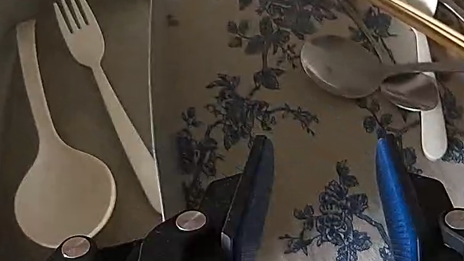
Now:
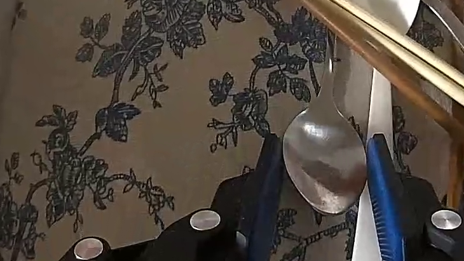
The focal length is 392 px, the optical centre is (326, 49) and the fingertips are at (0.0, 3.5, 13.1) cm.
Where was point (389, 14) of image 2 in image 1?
[421, 8]
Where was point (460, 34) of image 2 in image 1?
out of view
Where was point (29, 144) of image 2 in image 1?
[202, 100]
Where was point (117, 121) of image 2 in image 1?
[270, 78]
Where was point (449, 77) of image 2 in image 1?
out of view
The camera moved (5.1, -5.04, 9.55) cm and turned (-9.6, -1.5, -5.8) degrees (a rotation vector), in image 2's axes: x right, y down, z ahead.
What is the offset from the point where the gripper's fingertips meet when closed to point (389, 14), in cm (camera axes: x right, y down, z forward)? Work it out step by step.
In image 1: (421, 8)
Lens distortion: small
With the camera's turn undone = (421, 8) rotated by (9.6, 1.5, 5.8) degrees = (442, -50)
Parallax in y = -50 - 14 = -64 px
Pixels from centre = -50 - 49 = -99 px
Depth = (focal length × move down - pixels from centre × move ahead) / parallax = (392 × (-5.04) - (-99) × 9.55) / (-64) = (-1975.68 - (-945.45)) / (-64) = -1030.23 / (-64) = 16.1 cm
Right of the camera = (x - centre x) × depth / focal length = (389 - 326) × 16.1 / 392 = 2.6 cm
Down from the camera = (y - centre y) × depth / focal length = (14 - 49) × 16.1 / 392 = -1.4 cm
Offset = (right, down, depth) - fingertips = (2.6, -1.4, 16.1) - (0.0, 3.5, 13.1) = (2.6, -4.9, 3.0) cm
Between the fingers? no
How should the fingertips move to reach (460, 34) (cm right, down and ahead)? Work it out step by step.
In image 1: out of view, so can't triangulate
Depth by eye ≈ 16.1 cm
Right of the camera ≈ 5.8 cm
Down from the camera ≈ -0.6 cm
Offset = (right, down, depth) - fingertips = (5.8, -0.6, 16.1) - (0.0, 3.5, 13.1) = (5.8, -4.1, 3.0) cm
Between the fingers? no
